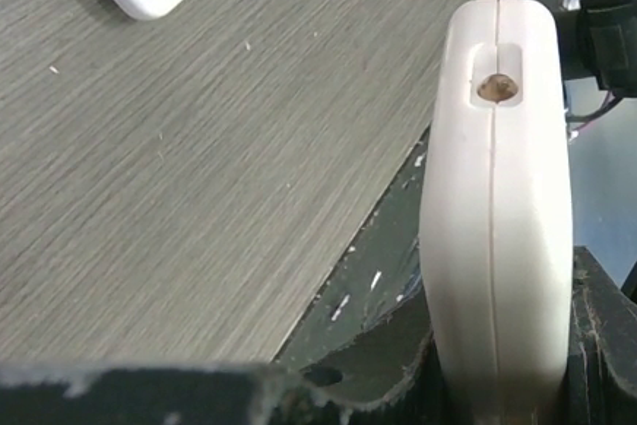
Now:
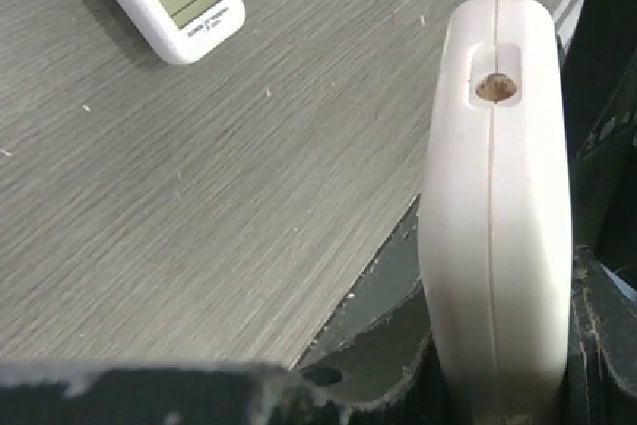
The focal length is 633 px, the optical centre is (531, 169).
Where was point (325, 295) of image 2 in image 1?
[324, 250]
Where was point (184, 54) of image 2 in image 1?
[151, 9]
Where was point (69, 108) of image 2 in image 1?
[35, 71]
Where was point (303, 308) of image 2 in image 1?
[303, 264]
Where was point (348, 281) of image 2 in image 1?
[348, 234]
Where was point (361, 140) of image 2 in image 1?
[351, 91]
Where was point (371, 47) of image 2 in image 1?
out of view
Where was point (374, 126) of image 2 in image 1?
[363, 76]
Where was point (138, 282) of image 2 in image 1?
[127, 245]
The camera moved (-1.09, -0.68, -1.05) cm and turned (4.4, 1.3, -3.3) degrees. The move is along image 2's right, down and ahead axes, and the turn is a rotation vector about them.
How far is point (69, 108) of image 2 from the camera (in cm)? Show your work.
In image 1: (35, 71)
Lens distortion: too large to triangulate
Estimated depth ≈ 25.8 cm
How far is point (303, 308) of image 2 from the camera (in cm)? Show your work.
In image 1: (303, 264)
Lens distortion: small
Without the rotation = (303, 264) rotated by (-4.4, -1.3, 3.3) degrees = (277, 301)
Shift in x = 277 - 303 = -26 px
Pixels from centre = 277 - 531 = -254 px
Depth = (focal length · move right - pixels from centre · move ahead) / shift = (633 · (-1.09) - (-254) · (-1.05)) / (-26) = (-689.97 - 266.7) / (-26) = -956.67 / (-26) = 36.8 cm
